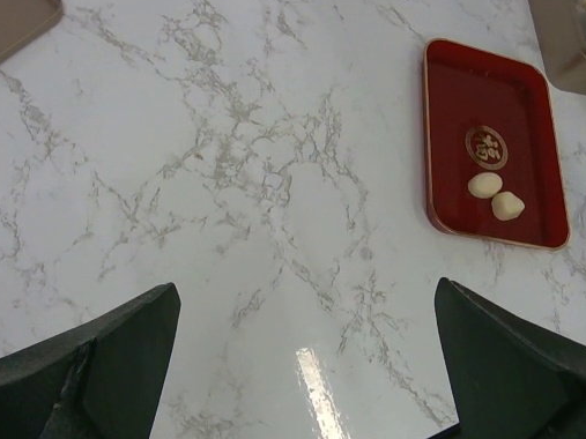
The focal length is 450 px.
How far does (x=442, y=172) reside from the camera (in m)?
0.472

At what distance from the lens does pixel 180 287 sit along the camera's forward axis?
368 millimetres

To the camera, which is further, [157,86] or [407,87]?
[407,87]

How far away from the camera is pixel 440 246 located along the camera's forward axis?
1.452 ft

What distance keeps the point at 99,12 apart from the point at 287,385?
38.3 centimetres

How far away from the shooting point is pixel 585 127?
559 mm

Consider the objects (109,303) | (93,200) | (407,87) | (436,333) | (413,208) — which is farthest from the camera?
(407,87)

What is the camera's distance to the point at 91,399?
91 millimetres

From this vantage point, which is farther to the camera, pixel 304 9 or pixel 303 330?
pixel 304 9

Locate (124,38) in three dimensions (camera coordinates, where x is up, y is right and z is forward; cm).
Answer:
(17.0, -15.8, 43.5)

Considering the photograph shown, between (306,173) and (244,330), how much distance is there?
159 mm

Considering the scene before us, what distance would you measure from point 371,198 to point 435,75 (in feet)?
0.612

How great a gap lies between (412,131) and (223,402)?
32.9 centimetres

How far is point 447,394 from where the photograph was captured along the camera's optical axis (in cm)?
39.2

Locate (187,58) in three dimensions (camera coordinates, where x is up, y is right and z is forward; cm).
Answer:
(15.5, -10.1, 44.5)

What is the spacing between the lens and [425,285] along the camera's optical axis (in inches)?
16.67

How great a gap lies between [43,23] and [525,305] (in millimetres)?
528

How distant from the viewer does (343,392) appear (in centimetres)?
37.0

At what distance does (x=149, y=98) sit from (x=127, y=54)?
0.050 m

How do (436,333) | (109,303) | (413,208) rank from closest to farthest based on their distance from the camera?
(109,303) < (436,333) < (413,208)

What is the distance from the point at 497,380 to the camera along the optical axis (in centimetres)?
9.7

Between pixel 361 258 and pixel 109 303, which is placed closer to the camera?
pixel 109 303

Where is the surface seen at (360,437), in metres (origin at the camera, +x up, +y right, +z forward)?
(-0.178, 0.055, 0.360)
